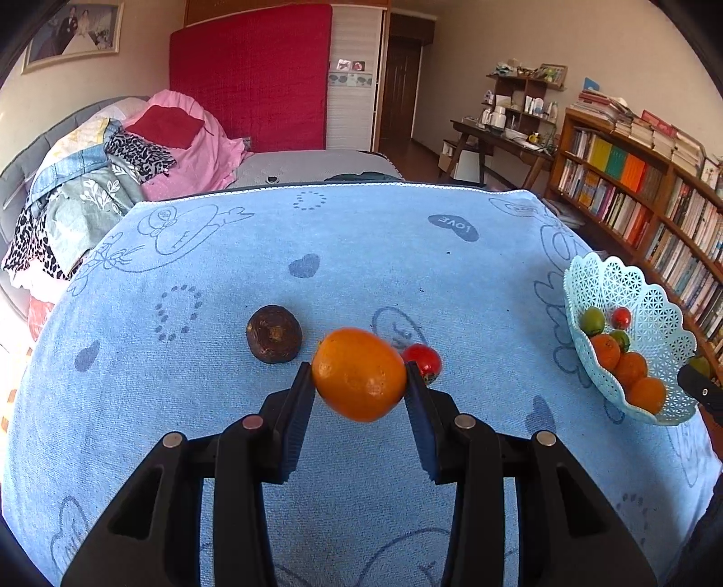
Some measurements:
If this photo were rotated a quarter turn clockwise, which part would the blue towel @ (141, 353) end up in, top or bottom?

top

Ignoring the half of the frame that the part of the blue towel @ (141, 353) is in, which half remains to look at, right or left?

right

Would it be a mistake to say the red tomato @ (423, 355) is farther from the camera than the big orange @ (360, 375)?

no

